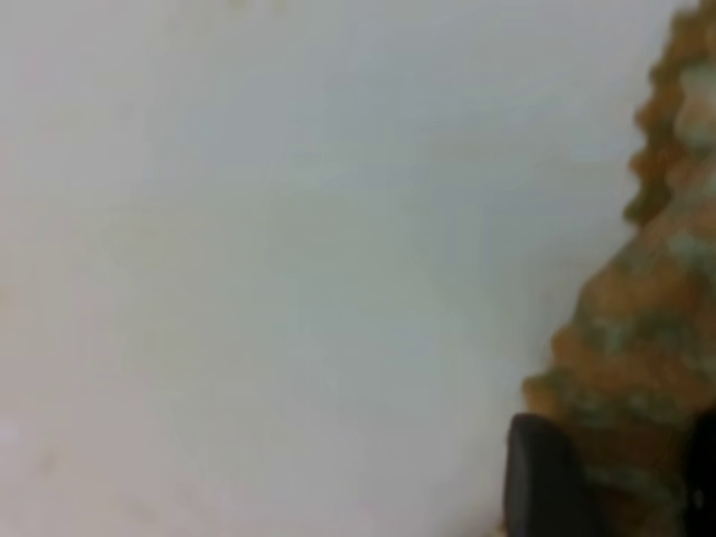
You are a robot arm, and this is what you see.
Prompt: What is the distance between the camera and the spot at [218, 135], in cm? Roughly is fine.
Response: 14 centimetres

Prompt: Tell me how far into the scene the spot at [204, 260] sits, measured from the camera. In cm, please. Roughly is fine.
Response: 14 centimetres

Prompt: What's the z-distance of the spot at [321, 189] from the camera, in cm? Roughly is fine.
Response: 14 centimetres

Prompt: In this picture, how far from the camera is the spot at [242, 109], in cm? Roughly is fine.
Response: 14 centimetres

